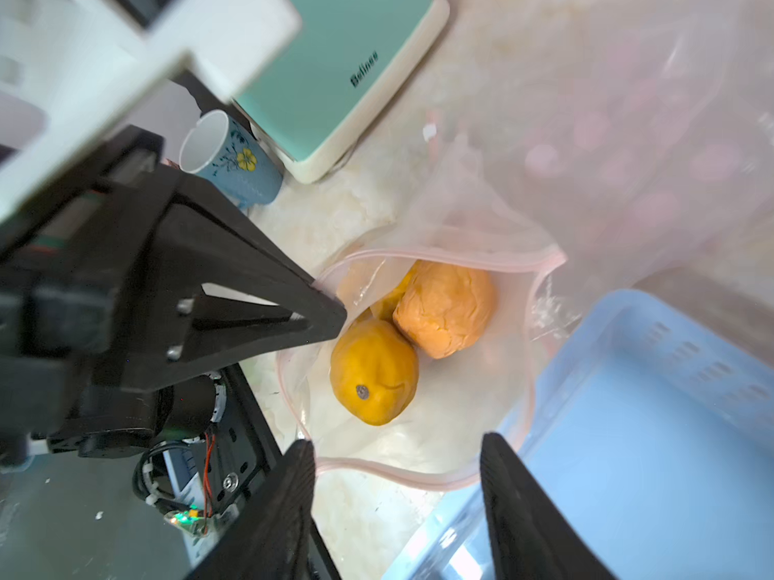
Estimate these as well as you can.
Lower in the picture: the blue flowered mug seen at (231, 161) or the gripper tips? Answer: the gripper tips
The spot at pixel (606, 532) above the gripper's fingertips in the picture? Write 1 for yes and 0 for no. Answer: 0
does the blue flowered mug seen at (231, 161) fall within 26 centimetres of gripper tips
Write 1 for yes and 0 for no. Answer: 0
